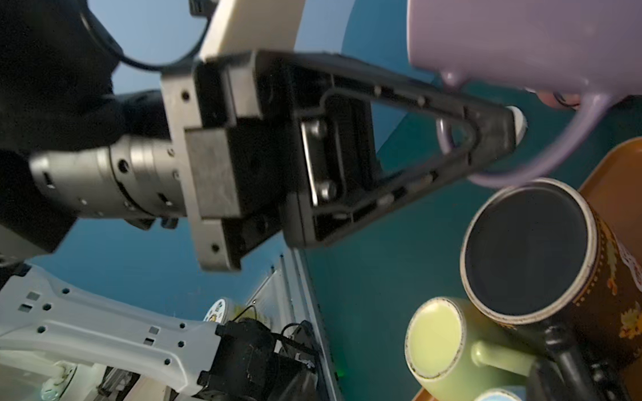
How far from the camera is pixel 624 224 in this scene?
11.60 inches

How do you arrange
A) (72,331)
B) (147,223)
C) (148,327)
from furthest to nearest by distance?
(148,327) → (72,331) → (147,223)

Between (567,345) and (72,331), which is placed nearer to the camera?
(567,345)

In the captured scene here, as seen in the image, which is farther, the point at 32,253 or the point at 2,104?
the point at 32,253

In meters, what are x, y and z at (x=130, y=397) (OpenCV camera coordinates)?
(-0.445, 0.446, 1.088)

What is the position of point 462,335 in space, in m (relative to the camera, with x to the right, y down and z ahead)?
(0.102, 0.090, 0.265)

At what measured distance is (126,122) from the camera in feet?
0.587

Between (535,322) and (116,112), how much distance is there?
23.9cm

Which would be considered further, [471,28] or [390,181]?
[390,181]

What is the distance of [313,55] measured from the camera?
13.5 centimetres

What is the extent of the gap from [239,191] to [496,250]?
20.3 cm

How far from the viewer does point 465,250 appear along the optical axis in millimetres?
285

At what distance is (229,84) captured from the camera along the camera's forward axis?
137mm

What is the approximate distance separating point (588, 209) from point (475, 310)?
10.8 cm

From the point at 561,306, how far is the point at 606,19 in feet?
0.551

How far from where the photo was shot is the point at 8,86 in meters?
0.155

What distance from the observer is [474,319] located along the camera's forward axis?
0.270m

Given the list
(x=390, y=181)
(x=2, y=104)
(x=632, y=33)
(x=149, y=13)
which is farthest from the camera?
(x=149, y=13)

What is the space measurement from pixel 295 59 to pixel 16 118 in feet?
0.352

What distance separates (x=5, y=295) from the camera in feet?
1.345

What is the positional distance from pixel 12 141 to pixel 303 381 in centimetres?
14.6

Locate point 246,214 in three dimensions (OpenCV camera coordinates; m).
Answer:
(-0.024, 0.004, 0.142)

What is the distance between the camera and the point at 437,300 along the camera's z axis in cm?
29.6
